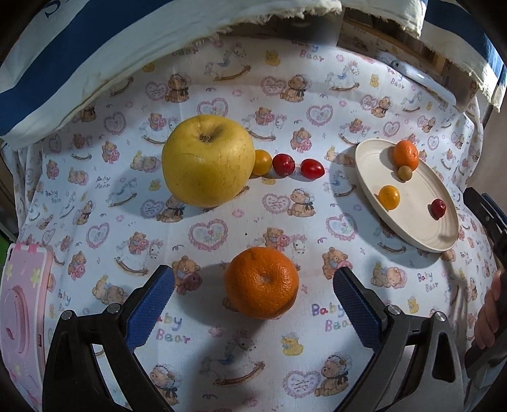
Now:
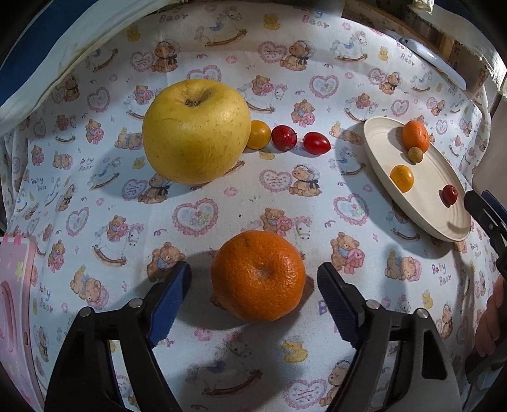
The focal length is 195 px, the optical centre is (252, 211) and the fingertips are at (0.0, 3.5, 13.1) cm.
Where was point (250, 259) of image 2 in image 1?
[256, 269]
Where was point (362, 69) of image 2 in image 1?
[355, 97]
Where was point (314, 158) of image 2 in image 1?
[310, 183]
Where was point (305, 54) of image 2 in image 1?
[303, 86]
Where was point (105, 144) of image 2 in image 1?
[120, 165]
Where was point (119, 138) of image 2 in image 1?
[135, 160]
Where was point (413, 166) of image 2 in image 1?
[402, 184]
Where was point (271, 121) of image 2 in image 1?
[272, 149]
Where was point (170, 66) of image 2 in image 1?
[182, 97]
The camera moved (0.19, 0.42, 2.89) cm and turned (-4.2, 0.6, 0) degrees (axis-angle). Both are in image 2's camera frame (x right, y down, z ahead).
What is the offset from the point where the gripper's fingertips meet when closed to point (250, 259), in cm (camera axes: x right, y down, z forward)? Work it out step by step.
Match in image 1: (256, 269)
Lens distortion: small
Corrected for the turn = (256, 269) rotated by (4.2, -0.6, 0) degrees = (254, 254)
Shift in y = 254 - 259 = -5 px, too small to triangulate
Depth ≈ 8.8 cm
Right of the camera = (x - centre x) × depth / focal length = (250 - 252) × 8.8 / 195 = -0.1 cm
Down from the camera = (y - centre y) × depth / focal length = (259 - 211) × 8.8 / 195 = 2.2 cm
Offset = (right, down, depth) - fingertips = (-0.1, 2.2, 8.8) - (0.0, 3.5, 13.1) = (-0.1, -1.3, -4.3) cm
If I closed now, would that point be between the fingertips? no
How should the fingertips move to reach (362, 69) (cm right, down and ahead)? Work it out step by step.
Match in image 1: (355, 97)
Lens distortion: too large to triangulate
Depth ≈ 15.1 cm
Right of the camera ≈ 12.6 cm
Down from the camera ≈ -16.1 cm
Offset = (right, down, depth) - fingertips = (12.6, -16.1, 15.1) - (0.0, 3.5, 13.1) = (12.6, -19.6, 2.0) cm
If I closed now, would that point be between the fingertips? no
